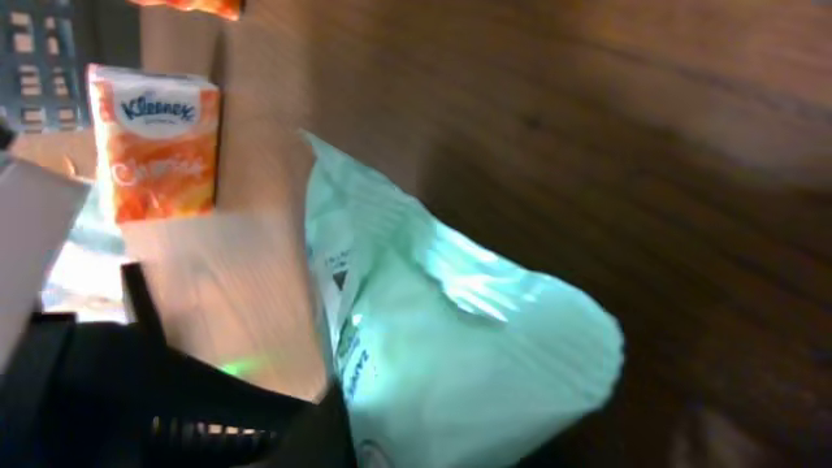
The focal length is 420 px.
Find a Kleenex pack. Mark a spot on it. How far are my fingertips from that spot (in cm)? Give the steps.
Where the fingertips would meet: pixel (411, 387), depth ≈ 9.5 cm
Kleenex pack: pixel (154, 141), depth ≈ 19.9 cm
Ahead = object depth - fingertip depth = 19.9 - 9.5 = 10.4 cm
Right of the fingertips ≈ -12.3 cm
Down from the fingertips ≈ -7.8 cm
Total distance = sqrt(ahead^2 + right^2 + down^2) = sqrt(10.4^2 + (-12.3)^2 + (-7.8)^2) = 17.9 cm
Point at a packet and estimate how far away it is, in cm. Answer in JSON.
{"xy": [455, 351], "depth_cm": 7.8}
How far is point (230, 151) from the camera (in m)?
0.209
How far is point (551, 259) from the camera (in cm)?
8.0
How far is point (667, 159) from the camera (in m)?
0.063
